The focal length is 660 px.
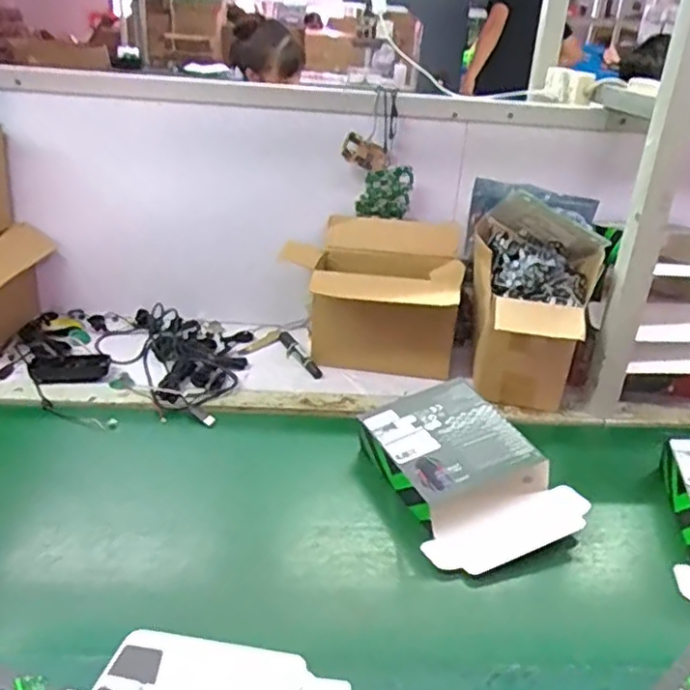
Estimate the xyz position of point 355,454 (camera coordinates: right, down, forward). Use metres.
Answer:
(0.013, 0.145, 0.880)

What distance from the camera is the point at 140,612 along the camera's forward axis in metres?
0.635

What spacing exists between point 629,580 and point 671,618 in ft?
0.176

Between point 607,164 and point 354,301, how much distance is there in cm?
47.2

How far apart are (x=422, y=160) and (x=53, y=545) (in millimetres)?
799

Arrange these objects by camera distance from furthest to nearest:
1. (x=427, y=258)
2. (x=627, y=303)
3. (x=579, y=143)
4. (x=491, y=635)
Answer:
(x=427, y=258)
(x=579, y=143)
(x=627, y=303)
(x=491, y=635)

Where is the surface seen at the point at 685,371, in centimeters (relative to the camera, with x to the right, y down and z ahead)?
(52.0, 4.1, 101.4)

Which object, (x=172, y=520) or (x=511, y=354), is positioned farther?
(x=511, y=354)

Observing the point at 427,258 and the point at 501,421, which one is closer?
the point at 501,421

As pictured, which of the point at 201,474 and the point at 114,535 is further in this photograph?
the point at 201,474

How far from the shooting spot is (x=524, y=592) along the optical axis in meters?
0.687

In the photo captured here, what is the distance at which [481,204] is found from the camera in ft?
3.789

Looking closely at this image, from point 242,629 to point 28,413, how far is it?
1.564 feet

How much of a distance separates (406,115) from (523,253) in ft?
0.978

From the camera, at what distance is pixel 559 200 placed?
43.66 inches

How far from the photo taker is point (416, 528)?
75.5 cm

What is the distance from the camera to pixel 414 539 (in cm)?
74.1

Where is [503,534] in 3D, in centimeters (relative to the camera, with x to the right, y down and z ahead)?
(17.7, 21.2, 74.2)

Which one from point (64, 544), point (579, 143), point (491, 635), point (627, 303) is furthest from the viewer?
point (579, 143)

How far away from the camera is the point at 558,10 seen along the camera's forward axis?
1.289 metres

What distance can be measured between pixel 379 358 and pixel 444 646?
0.535 m

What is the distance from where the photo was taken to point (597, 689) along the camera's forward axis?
0.586 m

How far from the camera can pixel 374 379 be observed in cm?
107.1
